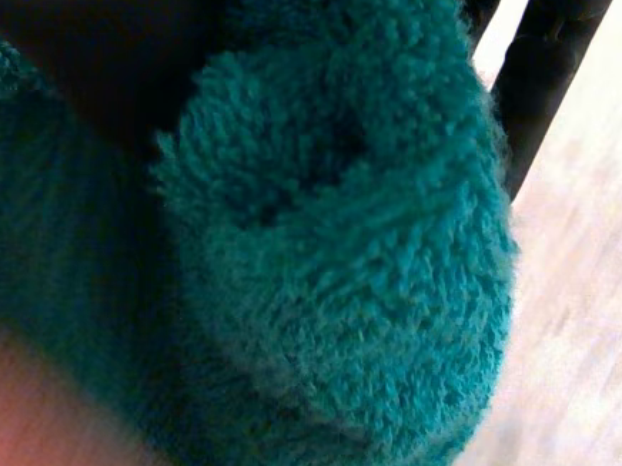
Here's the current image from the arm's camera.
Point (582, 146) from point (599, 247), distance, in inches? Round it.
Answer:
about 4 inches
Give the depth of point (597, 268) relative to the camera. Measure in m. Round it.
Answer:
about 0.50 metres
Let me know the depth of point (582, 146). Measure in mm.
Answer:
about 518 millimetres
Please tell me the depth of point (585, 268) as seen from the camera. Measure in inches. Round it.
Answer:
about 20 inches
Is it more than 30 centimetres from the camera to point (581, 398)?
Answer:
yes
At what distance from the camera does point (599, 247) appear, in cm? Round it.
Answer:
about 50 centimetres
